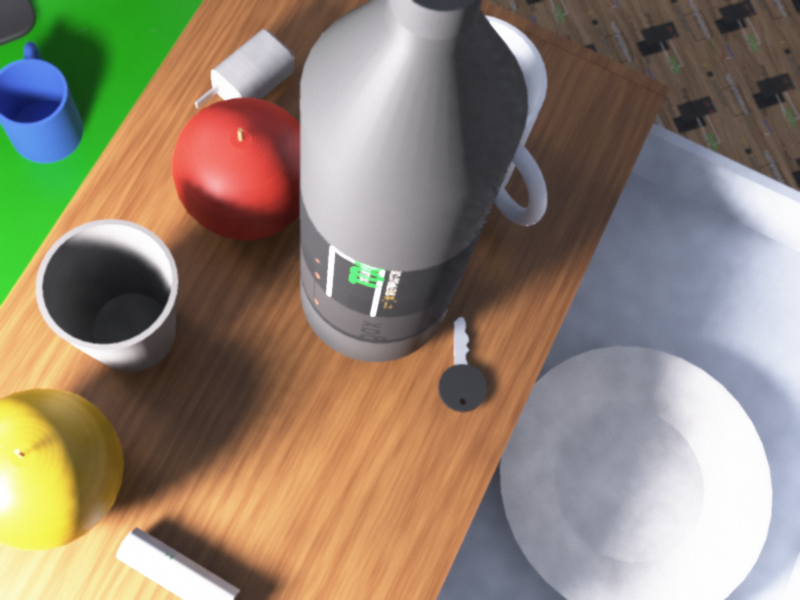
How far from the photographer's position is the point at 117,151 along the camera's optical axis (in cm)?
63.6

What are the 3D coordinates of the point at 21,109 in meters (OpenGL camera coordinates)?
(-0.390, 0.196, -1.083)

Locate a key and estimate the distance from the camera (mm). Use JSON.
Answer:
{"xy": [461, 377], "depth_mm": 607}

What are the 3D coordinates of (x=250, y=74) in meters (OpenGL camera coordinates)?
(-0.090, 0.136, -0.633)

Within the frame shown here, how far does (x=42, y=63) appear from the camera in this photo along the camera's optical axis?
1.02 m

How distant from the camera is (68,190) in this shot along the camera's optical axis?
3.498ft

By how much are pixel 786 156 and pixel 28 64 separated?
168.4 cm

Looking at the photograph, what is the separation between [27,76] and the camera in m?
1.04

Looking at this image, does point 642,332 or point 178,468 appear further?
point 642,332

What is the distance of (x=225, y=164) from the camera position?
561mm

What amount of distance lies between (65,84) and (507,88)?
74.1 centimetres

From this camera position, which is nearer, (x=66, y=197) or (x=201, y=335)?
(x=201, y=335)

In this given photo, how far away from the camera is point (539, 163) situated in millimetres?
659

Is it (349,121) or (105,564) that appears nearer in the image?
(349,121)

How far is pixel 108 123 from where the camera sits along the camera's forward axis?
3.588 ft

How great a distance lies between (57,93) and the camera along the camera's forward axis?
107.4cm

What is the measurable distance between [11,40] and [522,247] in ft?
2.35

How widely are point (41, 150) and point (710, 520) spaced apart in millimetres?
730

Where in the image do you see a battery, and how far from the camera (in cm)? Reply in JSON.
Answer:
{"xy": [173, 569], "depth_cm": 54.6}
